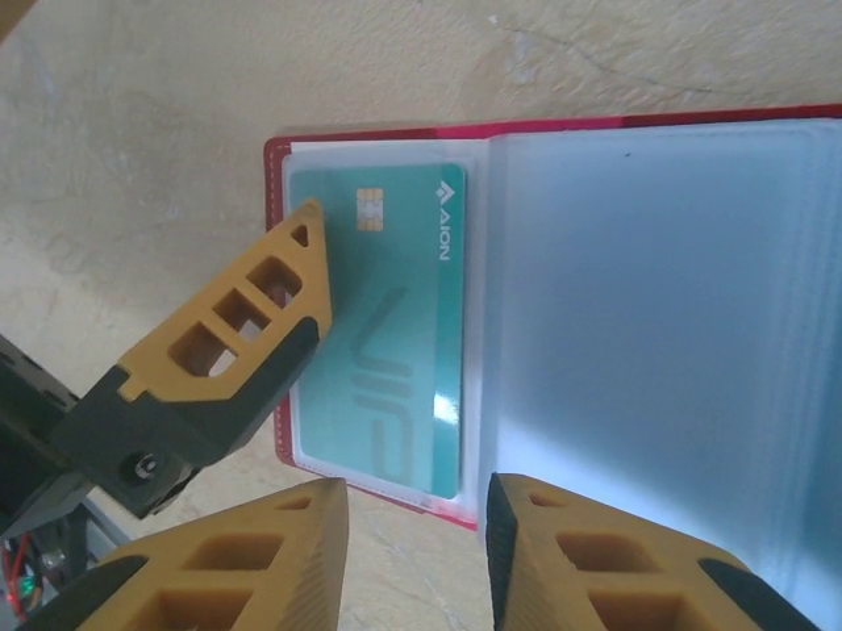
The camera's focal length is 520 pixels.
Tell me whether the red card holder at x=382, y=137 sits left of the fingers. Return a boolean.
True
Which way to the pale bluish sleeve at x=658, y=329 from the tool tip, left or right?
Right
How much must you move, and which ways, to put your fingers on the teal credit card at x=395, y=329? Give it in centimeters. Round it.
Left: 1 centimeter, up: 1 centimeter, forward: 5 centimeters
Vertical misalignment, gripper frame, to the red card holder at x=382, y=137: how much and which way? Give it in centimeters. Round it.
Up: 5 centimeters
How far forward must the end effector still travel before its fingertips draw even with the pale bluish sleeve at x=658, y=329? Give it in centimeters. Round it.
Roughly 2 centimeters
